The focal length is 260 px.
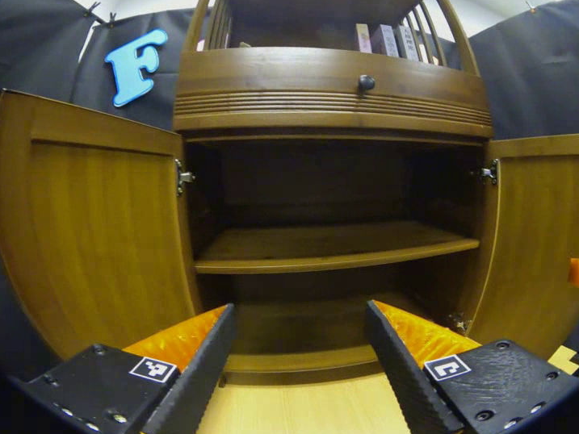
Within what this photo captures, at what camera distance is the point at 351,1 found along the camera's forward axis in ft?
1.489

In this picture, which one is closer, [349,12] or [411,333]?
[411,333]

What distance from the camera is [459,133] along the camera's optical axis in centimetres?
33.8

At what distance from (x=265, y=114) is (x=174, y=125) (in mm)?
126

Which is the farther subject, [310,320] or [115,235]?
[310,320]

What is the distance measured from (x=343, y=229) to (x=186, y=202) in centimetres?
36.1

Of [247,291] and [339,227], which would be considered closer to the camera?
[339,227]

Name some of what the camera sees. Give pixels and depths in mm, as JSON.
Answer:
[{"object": "dark knob", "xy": [365, 82], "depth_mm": 299}, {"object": "wooden shoe cabinet", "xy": [332, 110], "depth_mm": 321}]

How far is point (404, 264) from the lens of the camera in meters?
0.732

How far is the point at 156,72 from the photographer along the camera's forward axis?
0.666 metres

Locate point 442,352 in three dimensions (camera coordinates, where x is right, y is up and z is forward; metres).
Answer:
(0.061, -0.066, 0.079)

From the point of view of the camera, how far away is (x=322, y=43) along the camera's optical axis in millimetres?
606

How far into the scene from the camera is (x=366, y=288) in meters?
0.764

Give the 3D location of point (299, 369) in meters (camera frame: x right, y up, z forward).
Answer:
(0.015, -0.348, 0.433)

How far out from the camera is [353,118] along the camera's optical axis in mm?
324

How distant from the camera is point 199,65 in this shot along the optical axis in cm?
29.6

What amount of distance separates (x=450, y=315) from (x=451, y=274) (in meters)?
0.113

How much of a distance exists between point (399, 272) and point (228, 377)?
60.0 cm
